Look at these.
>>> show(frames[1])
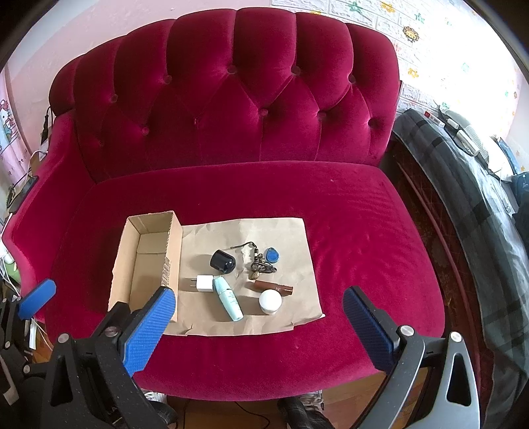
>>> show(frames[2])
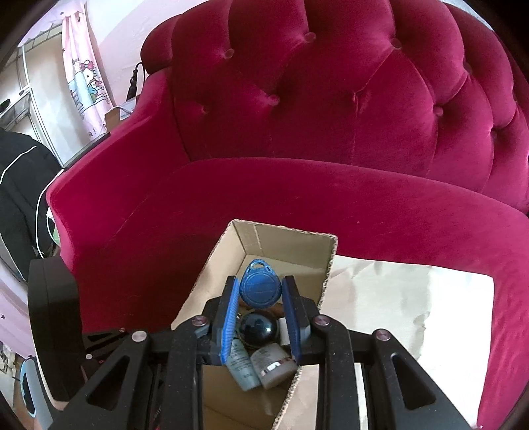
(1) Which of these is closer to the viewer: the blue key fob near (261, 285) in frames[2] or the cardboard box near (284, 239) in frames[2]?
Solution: The blue key fob is nearer the lens.
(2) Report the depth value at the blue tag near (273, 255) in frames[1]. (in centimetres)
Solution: 40.7 centimetres or so.
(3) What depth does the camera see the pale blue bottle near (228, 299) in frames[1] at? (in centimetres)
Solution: 33.6 centimetres from the camera.
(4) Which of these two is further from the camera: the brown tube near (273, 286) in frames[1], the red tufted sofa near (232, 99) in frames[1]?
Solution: The red tufted sofa, it's more distant.
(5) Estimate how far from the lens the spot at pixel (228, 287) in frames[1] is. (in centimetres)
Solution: Its depth is about 35.5 centimetres.
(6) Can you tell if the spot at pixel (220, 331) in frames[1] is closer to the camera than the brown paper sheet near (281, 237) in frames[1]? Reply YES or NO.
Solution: YES
